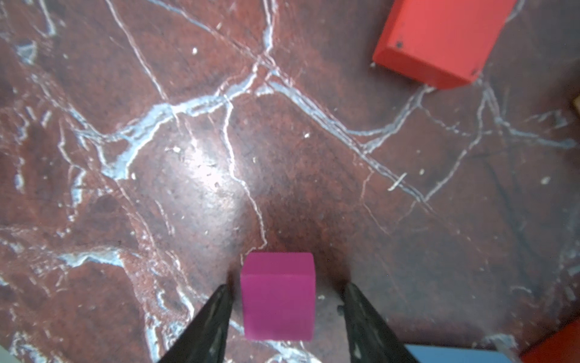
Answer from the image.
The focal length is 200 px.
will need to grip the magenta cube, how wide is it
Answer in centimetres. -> 2.9 centimetres
